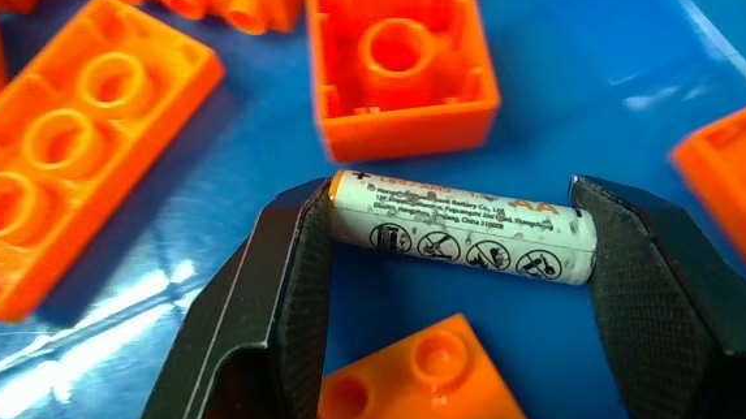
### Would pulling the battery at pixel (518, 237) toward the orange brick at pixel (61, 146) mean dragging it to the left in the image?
yes

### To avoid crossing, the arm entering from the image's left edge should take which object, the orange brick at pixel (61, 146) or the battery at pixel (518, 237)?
the orange brick

